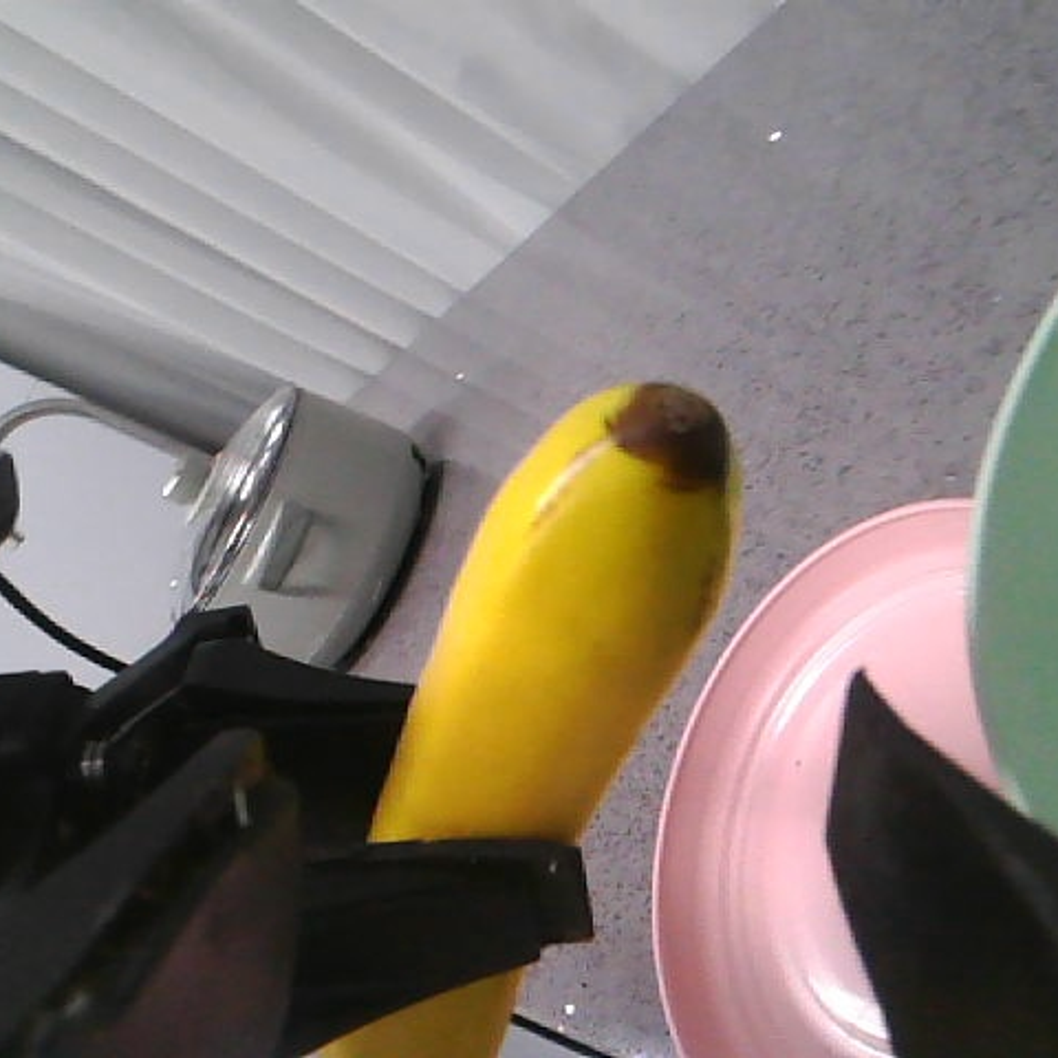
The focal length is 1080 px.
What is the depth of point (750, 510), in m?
0.494
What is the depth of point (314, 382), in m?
1.384
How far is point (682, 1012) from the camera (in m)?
0.357
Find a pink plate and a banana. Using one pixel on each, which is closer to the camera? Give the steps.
Pink plate: at (757, 959), depth ≈ 35.8 cm
Banana: at (591, 578), depth ≈ 15.4 cm
Compare the depths: 15.4 < 35.8
Closer to the camera: banana
